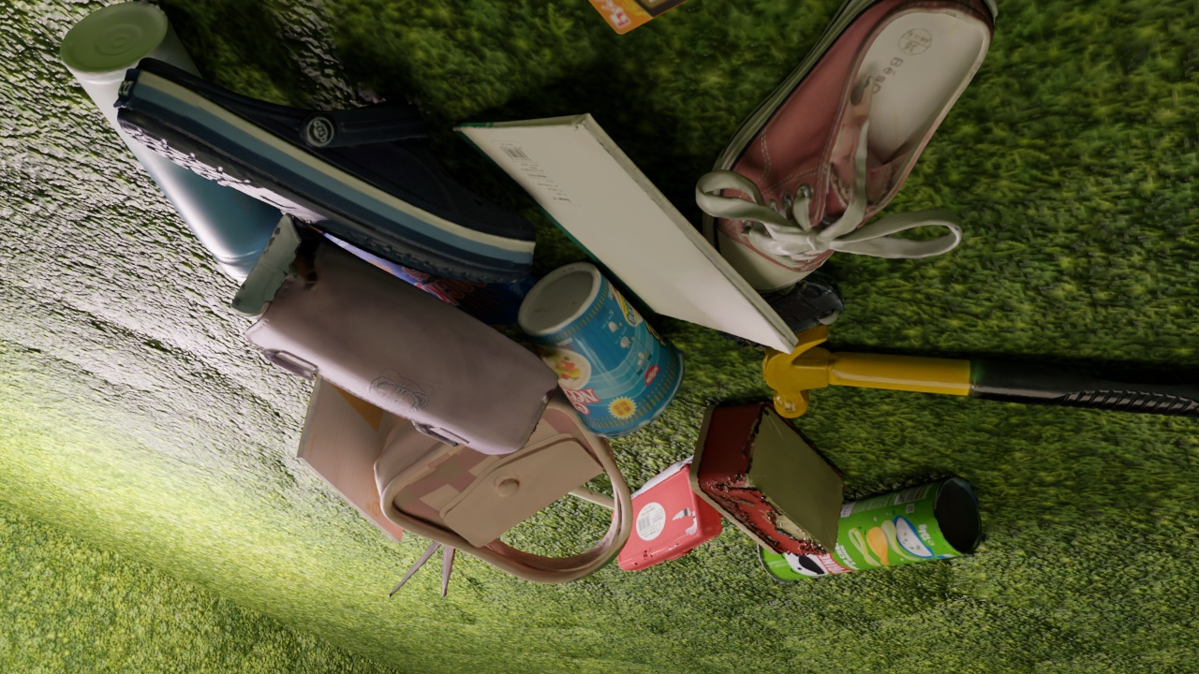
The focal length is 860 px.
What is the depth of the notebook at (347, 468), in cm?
85.2
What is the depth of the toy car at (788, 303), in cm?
59.4
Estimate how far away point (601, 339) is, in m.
0.597
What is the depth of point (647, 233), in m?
0.530
